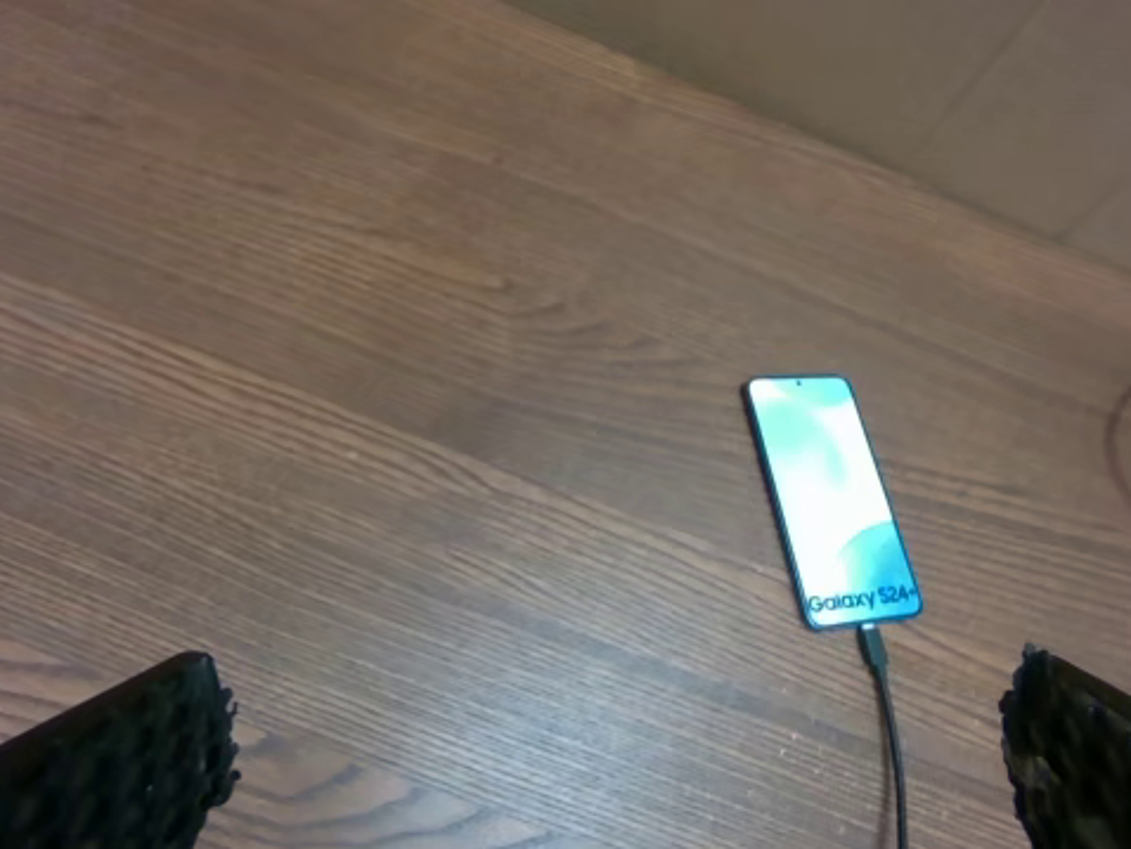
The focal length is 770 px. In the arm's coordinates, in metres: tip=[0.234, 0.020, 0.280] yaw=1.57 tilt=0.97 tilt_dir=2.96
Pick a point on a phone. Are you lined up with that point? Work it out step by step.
Phone: at (841, 535)
Where the gripper would land if lowered straight down: (423, 794)
Gap right in the image ≈ 0.223 m
Gap up in the image ≈ 0.142 m
Image right, in the arm's axes = (cos(yaw), sin(yaw)) = (cos(1.57), sin(1.57)) = (0.001, 1.000)
Image up, in the arm's axes = (-sin(yaw), cos(yaw)) = (-1.000, 0.001)
Move = gap right · image right + gap up · image up = 0.223 · (0.001, 1.000) + 0.142 · (-1.000, 0.001) = (-0.142, 0.223) m
Goal = tip + move = (0.234, 0.020) + (-0.142, 0.223) = (0.092, 0.243) m
Distance to move = √((-0.142)² + 0.223²) = 0.264 m
Lined up (within 0.02 m)? 0.264 ≥ 0.02, so no
